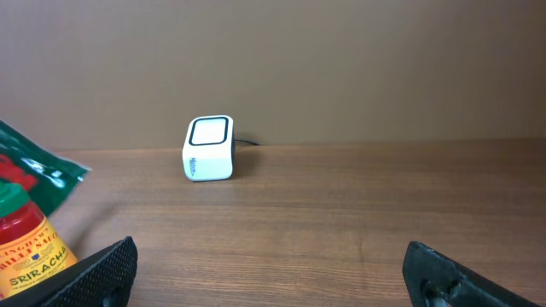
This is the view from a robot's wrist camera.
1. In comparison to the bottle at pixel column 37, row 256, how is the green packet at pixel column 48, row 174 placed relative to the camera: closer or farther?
farther
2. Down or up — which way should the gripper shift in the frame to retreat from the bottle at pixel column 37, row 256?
up
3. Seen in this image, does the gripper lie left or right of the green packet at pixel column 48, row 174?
right
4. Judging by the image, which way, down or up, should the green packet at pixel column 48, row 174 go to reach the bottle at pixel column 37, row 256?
down
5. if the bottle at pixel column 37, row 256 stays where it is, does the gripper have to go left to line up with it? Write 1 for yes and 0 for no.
1
